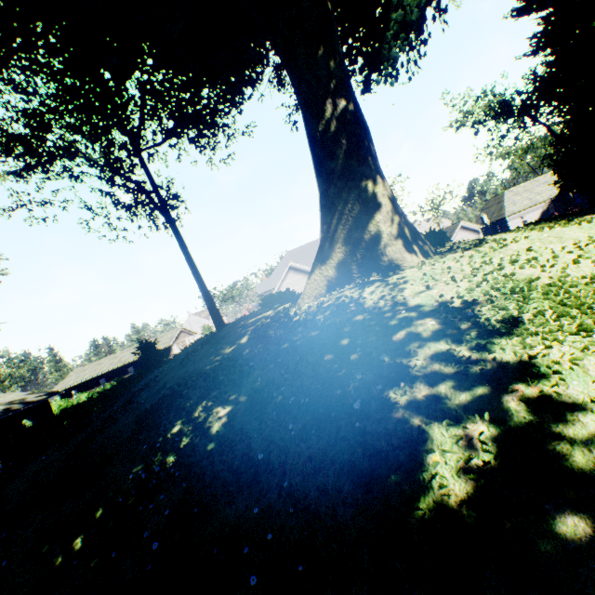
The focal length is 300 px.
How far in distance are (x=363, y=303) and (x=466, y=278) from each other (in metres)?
2.21

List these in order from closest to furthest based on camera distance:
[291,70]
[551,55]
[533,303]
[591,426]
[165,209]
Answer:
1. [591,426]
2. [533,303]
3. [291,70]
4. [165,209]
5. [551,55]

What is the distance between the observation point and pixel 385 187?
861 cm

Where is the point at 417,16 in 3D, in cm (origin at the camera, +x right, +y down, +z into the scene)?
(466, -1089, 1152)

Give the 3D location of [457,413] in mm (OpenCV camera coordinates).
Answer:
(1977, 1427, 3668)

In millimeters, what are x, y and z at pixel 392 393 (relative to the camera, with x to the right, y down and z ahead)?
(1415, 1429, 4418)

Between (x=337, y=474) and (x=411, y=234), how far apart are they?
7114 millimetres

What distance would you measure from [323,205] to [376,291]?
324 cm

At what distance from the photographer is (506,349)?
4180mm

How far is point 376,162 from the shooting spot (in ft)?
28.5

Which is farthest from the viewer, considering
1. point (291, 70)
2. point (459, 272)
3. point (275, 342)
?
point (291, 70)

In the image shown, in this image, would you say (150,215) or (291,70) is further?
(150,215)

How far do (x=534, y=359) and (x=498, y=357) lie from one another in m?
0.39

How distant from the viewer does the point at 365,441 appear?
4.02 meters

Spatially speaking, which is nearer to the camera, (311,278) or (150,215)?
(311,278)

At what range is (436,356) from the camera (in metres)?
4.62

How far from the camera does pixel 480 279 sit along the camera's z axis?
5.98m

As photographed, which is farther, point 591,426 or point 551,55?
point 551,55

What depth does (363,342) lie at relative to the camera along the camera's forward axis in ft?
18.5

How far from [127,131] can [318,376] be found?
19188 mm

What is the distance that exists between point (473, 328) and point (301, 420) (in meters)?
3.18

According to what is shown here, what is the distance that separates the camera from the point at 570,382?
3395 mm

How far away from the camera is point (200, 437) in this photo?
19.8 feet
